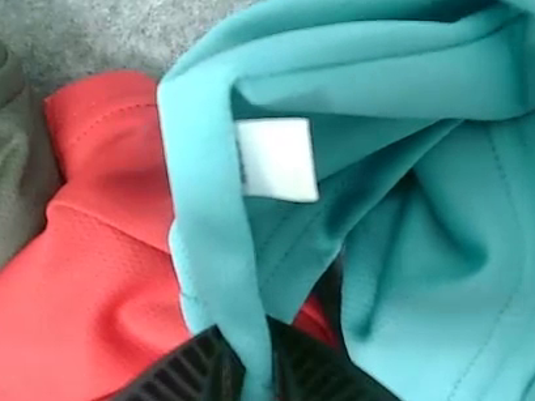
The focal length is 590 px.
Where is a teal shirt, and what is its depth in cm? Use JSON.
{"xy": [506, 109], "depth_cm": 12.2}
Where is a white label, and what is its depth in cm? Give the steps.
Position in the image: (276, 150)
Edge pixels: (273, 119), (280, 199)
Apparent span = sqrt((280 - 273)**2 + (199 - 119)**2) = 80 px
True span ~ 1.5 cm
Depth = focal length * true span / apparent span = 590 * 1.5 / 80 = 11.1 cm
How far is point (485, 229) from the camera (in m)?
0.127
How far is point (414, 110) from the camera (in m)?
0.113
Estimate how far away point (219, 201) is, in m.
0.105
